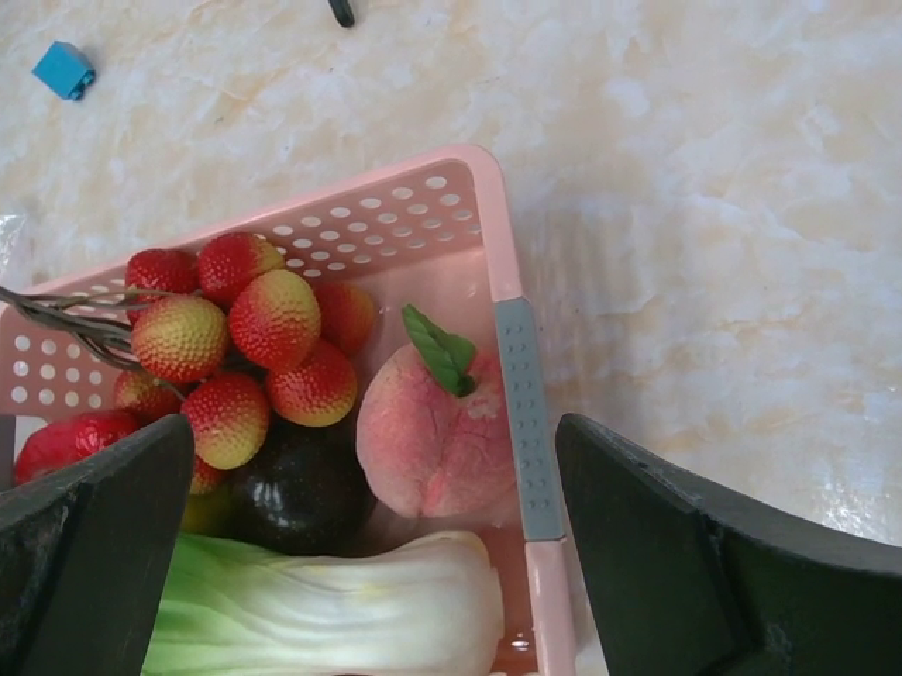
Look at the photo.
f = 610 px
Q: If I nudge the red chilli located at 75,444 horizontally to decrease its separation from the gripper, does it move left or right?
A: right
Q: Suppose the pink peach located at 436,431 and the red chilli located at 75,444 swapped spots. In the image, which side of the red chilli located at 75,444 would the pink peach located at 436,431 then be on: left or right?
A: left
